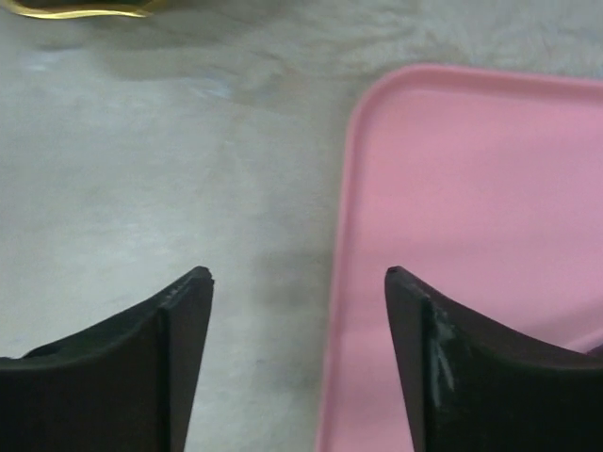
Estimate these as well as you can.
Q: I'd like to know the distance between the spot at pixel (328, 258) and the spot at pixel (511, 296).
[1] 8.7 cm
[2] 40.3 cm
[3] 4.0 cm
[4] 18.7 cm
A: 1
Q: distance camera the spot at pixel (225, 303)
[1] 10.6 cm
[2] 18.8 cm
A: 2
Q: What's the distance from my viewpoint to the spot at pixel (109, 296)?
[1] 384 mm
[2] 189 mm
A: 2
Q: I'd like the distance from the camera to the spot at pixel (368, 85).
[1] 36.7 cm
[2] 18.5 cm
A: 2
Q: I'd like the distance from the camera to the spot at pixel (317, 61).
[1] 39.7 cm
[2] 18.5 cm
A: 2
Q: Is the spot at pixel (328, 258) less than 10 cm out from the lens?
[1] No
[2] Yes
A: 1
